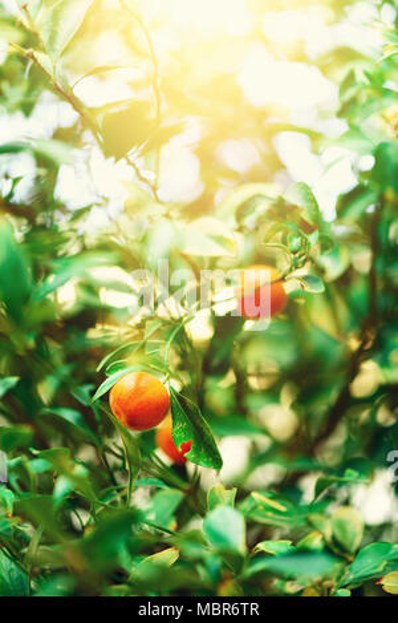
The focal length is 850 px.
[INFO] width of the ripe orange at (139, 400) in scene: 4.6cm.
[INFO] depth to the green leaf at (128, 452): 60.3cm.
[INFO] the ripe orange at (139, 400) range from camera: 65.0cm.
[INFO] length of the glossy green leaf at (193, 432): 6.7cm.
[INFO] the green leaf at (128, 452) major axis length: 6.9cm.
